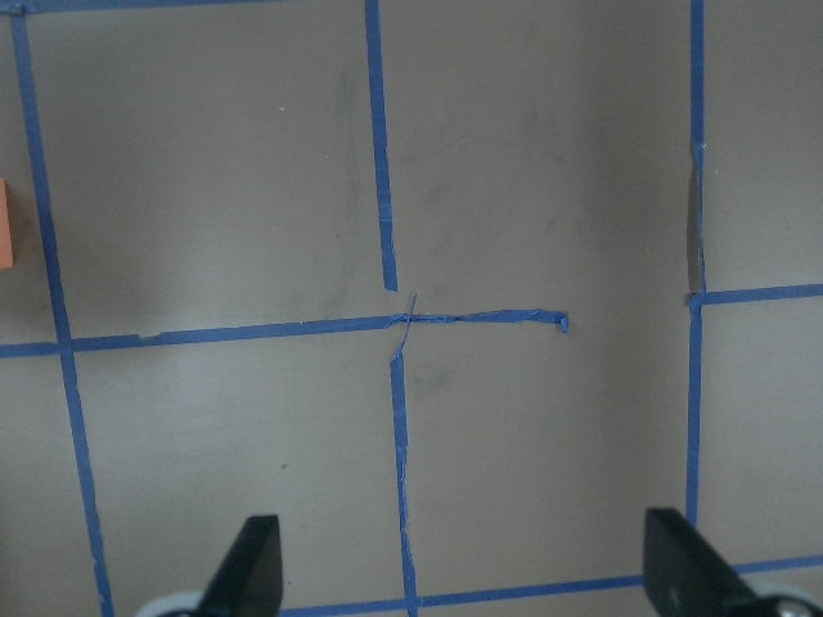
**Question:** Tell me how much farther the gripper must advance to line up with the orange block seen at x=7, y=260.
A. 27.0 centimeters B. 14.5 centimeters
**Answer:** A.

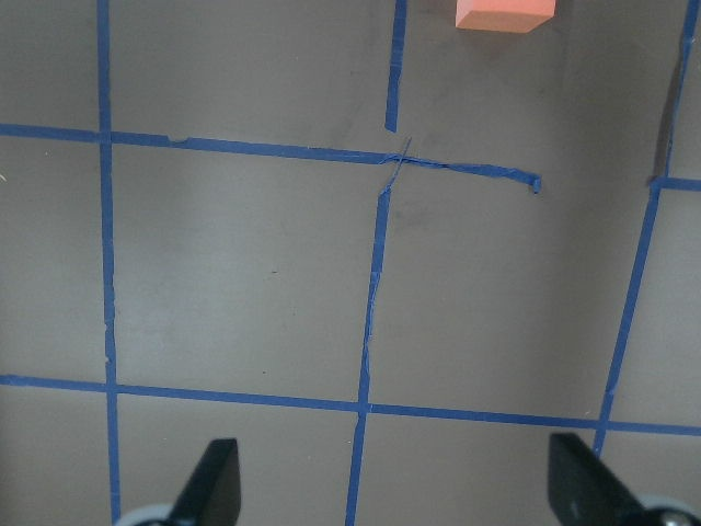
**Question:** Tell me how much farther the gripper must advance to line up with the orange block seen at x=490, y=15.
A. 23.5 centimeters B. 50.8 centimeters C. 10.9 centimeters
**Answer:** A.

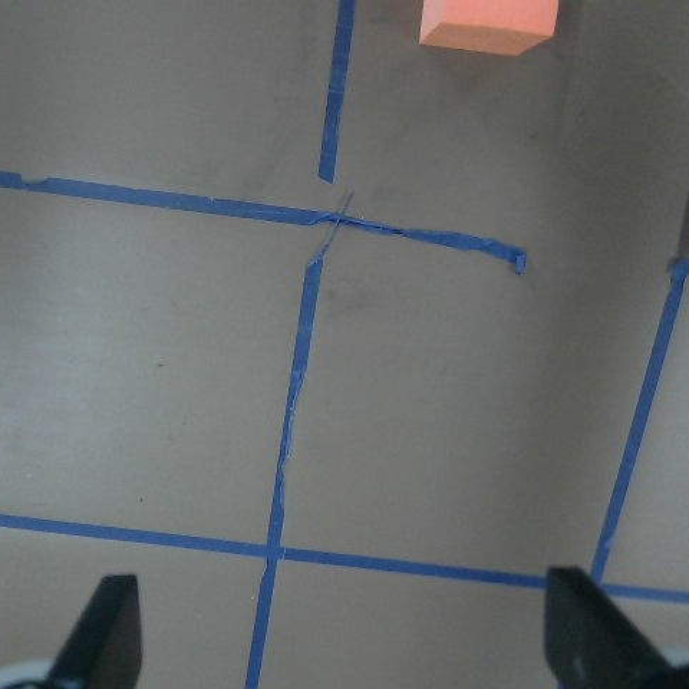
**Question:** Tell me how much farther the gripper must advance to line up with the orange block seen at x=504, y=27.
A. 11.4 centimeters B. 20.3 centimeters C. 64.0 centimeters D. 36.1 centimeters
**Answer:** B.

